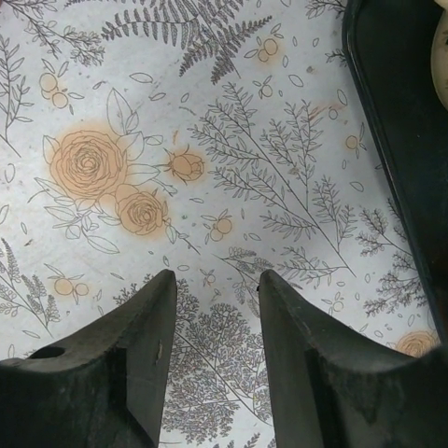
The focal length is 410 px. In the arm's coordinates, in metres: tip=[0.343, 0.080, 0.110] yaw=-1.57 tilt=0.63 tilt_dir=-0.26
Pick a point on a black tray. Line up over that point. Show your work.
Black tray: pixel (428, 147)
Where the gripper would land: (187, 212)
Gap right in the image ≈ 0.163 m
Gap up in the image ≈ 0.037 m
Image right, in the arm's axes = (cos(yaw), sin(yaw)) = (cos(-1.57), sin(-1.57)) = (0.001, -1.000)
Image up, in the arm's axes = (-sin(yaw), cos(yaw)) = (1.000, 0.001)
Move = gap right × image right + gap up × image up = 0.163 × (0.001, -1.000) + 0.037 × (1.000, 0.001) = (0.037, -0.163) m
Target = tip + move = (0.343, 0.080) + (0.037, -0.163) = (0.380, -0.083) m
Length of the move = √(0.037² + (-0.163)²) = 0.167 m
Lined up to begin with (within 0.02 m)? 0.167 ≥ 0.02, so no
